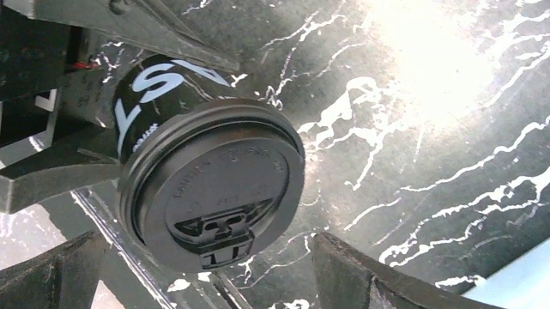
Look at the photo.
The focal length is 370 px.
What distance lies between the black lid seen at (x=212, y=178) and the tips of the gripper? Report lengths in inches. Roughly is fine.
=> approx. 1 inch
